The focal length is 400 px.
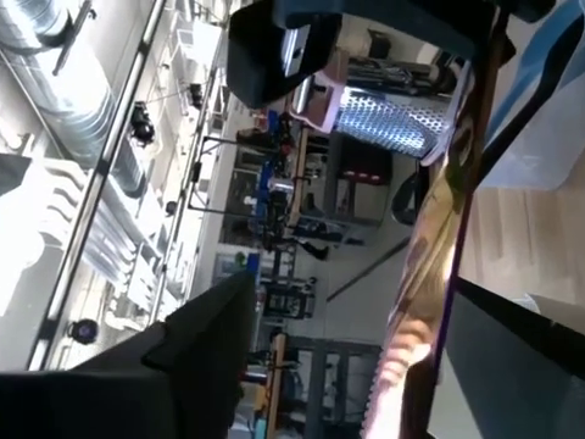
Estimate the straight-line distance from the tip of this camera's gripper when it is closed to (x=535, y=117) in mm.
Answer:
339

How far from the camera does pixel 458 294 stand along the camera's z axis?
88 mm

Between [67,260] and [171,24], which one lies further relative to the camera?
[171,24]

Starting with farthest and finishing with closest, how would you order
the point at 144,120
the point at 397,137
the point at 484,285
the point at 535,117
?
1. the point at 144,120
2. the point at 397,137
3. the point at 484,285
4. the point at 535,117

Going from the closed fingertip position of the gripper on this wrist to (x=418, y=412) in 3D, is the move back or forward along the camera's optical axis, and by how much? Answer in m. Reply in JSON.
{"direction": "back", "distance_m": 0.037}

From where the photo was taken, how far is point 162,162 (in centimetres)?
444.2

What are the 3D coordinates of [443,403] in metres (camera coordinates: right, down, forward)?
(0.165, 0.201, 0.418)

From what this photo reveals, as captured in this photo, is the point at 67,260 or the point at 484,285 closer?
the point at 484,285

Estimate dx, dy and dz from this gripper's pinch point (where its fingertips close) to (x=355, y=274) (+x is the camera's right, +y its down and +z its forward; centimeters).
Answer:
(58.9, 51.2, 364.3)

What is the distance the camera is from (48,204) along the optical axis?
8.998ft

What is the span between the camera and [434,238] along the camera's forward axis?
0.303 ft

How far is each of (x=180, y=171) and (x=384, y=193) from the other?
2.451 metres

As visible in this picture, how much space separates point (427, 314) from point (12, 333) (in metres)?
3.484

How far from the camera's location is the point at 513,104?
0.354 m

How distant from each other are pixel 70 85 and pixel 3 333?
1739 millimetres

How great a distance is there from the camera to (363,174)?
10.530ft

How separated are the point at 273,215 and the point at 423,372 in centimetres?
374.8

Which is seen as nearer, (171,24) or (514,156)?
(514,156)

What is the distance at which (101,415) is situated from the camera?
0.123ft

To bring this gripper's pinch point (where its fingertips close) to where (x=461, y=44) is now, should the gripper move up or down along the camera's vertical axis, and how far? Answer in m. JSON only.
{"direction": "up", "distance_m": 0.074}

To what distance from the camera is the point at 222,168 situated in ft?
14.909

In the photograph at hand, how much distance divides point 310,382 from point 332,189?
1491mm

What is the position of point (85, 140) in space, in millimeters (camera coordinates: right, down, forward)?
(-1566, -598, 3098)

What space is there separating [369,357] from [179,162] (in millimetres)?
3070

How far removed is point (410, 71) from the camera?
56.2 centimetres

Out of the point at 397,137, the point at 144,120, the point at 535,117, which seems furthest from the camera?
the point at 144,120

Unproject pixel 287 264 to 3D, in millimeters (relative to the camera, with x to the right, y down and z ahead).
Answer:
(-53, 494, 4396)
